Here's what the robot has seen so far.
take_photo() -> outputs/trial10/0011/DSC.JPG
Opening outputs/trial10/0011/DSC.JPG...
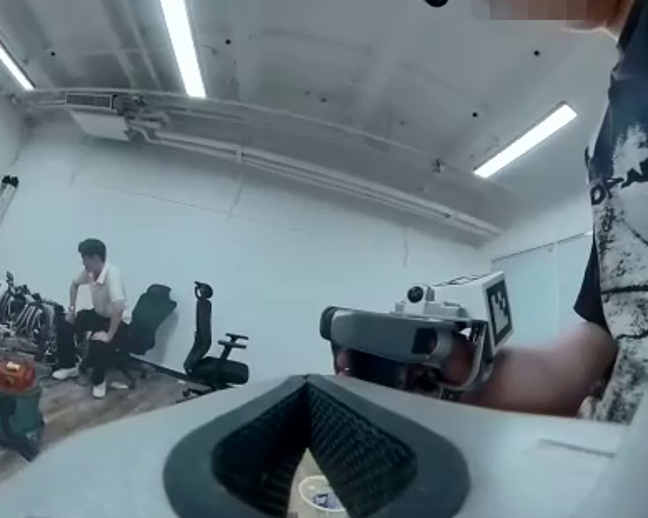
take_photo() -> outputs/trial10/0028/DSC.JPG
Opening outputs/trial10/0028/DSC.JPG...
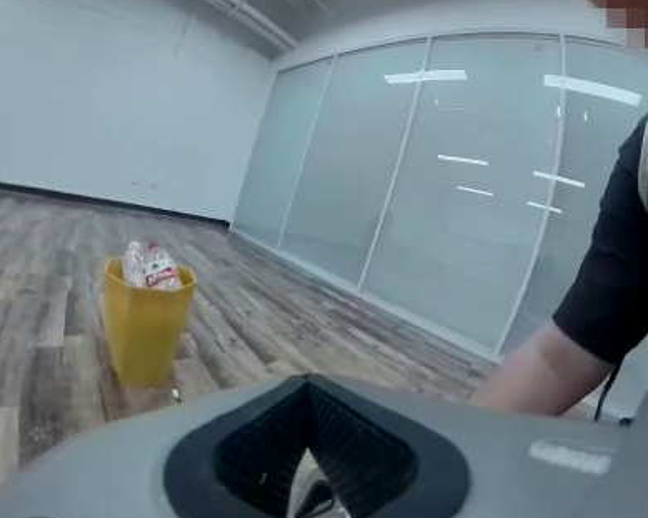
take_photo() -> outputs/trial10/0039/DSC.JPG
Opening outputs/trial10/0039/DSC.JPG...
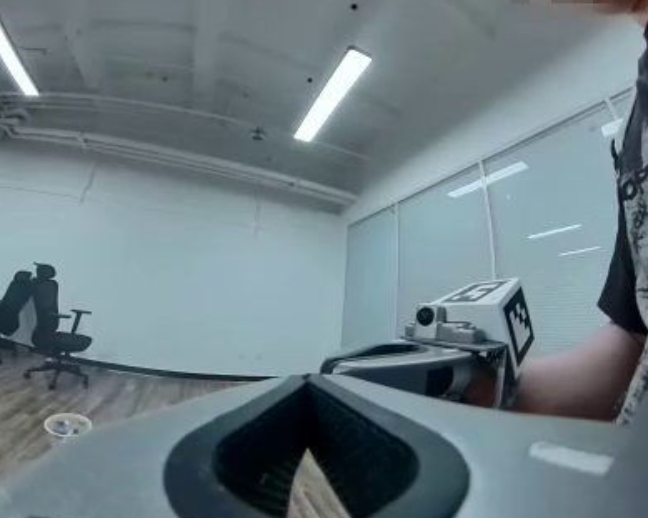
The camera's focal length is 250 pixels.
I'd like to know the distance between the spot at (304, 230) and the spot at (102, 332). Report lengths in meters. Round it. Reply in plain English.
approx 3.1m
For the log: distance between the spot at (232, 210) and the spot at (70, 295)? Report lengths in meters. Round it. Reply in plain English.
They're about 2.4m apart.
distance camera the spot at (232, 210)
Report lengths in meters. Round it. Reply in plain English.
Close to 3.4m.
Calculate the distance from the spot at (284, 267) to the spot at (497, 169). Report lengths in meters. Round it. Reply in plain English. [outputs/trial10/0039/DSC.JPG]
I'd say 2.8m.
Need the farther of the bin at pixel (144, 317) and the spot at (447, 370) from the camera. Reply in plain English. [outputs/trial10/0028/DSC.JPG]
The spot at (447, 370) sits farther back.
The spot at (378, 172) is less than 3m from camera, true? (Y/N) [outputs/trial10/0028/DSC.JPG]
Y.
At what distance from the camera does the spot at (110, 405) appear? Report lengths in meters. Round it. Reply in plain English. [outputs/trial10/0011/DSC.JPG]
About 1.4m.
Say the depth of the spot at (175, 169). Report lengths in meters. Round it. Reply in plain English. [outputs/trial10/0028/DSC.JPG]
It's about 2.7m away.
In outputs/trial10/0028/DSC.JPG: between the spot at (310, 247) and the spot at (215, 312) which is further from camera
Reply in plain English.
My answer is the spot at (310, 247).
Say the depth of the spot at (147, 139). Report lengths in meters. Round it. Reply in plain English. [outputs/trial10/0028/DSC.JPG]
Maybe 2.4m.
